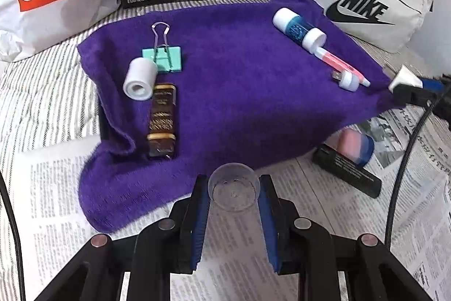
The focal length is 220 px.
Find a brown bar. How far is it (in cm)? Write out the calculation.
Position in the image: (163, 125)
Edge pixels: (148, 120), (175, 120)
Size in pixels = 175 - 148 = 27 px
Actual size: about 2.3 cm
Depth = focal length * actual size / size in pixels = 220 * 2.3 / 27 = 18.7 cm
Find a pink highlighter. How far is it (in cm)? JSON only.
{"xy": [337, 63], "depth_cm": 27.4}
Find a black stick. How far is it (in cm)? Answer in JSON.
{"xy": [346, 170], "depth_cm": 18.2}
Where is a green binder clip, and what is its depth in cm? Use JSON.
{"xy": [164, 55], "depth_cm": 22.3}
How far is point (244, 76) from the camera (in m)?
0.243
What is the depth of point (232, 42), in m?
0.278
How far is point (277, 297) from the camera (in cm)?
12.2
